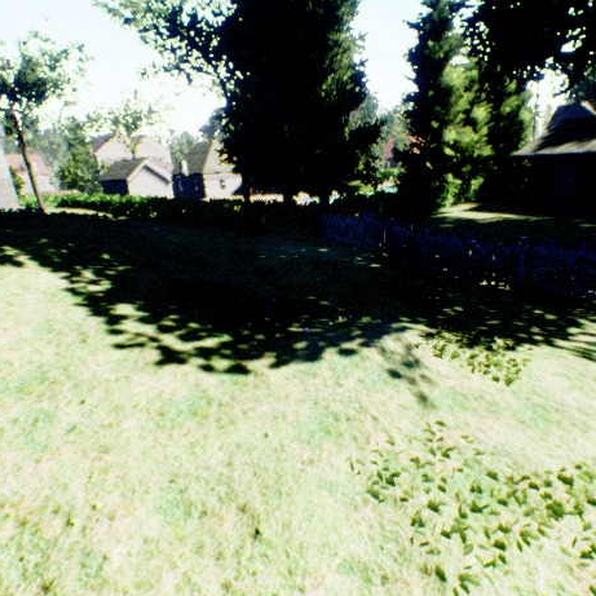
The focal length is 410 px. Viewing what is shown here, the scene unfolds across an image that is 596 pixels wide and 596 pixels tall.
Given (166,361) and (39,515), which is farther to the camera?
(166,361)

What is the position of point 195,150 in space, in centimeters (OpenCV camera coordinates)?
(-1532, -2261, 6550)

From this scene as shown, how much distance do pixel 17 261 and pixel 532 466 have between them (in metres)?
8.67

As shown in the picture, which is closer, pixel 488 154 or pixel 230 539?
pixel 230 539

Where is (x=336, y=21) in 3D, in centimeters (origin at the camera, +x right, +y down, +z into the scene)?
(280, -1909, 2848)

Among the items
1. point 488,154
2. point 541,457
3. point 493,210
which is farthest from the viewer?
point 488,154

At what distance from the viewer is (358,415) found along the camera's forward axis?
4212 mm

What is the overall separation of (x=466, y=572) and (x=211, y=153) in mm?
64014

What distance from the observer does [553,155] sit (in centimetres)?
2642

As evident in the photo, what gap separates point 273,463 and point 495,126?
42840 mm

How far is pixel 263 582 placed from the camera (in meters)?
2.73

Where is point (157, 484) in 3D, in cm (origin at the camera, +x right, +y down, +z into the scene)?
(-112, 151, 349)

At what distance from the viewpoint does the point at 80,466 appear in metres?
3.69

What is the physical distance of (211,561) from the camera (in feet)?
9.38

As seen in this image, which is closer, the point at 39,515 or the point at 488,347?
the point at 39,515

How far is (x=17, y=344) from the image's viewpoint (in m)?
5.71

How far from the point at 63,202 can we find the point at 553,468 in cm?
7359

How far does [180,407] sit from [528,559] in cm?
338

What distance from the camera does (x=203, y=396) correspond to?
15.4 feet

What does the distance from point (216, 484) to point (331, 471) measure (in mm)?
961

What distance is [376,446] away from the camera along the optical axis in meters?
3.83

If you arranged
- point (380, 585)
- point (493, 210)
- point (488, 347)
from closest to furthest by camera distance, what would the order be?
point (380, 585), point (488, 347), point (493, 210)

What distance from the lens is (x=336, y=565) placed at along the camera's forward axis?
2822 millimetres
